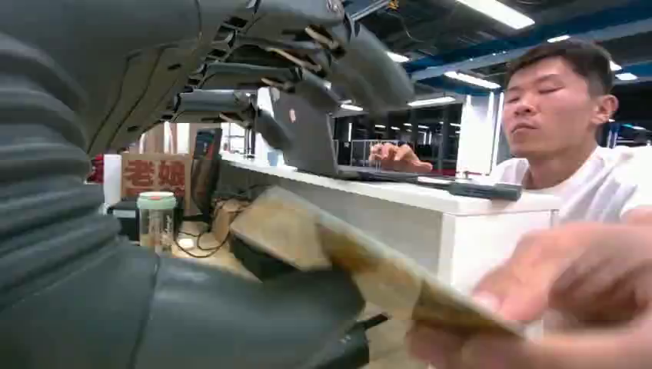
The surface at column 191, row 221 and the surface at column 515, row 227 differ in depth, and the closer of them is the surface at column 515, row 227.
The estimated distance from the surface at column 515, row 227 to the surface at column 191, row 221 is 96.7 centimeters.
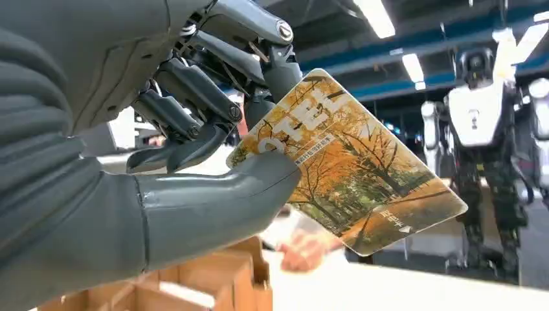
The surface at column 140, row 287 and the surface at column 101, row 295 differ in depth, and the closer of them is the surface at column 140, row 287.
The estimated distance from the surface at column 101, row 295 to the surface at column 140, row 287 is 8.7 centimeters.
